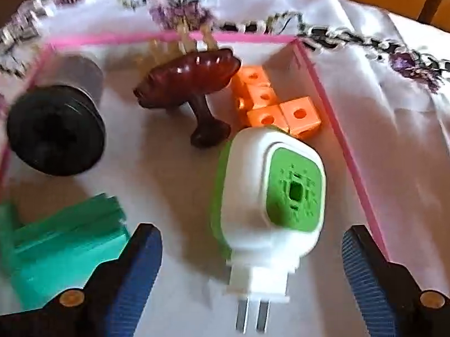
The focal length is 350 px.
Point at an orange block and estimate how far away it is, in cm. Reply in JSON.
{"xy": [301, 115], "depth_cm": 20.8}
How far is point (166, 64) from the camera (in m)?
0.179
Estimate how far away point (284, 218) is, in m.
0.141
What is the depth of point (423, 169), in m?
0.234
